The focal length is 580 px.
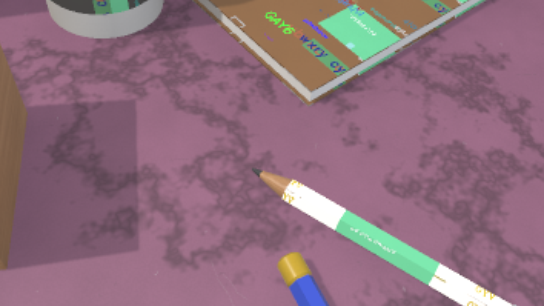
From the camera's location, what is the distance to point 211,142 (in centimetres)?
25.3

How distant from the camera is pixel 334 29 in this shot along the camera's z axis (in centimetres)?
28.8

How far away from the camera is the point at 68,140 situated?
0.248m

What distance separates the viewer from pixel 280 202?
0.777 feet

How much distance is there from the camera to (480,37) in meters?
0.309

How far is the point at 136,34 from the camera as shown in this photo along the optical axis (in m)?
0.290

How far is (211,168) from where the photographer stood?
245 millimetres

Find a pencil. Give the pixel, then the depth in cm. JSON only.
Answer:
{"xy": [403, 256], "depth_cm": 21.5}

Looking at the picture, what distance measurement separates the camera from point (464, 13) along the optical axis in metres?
0.321
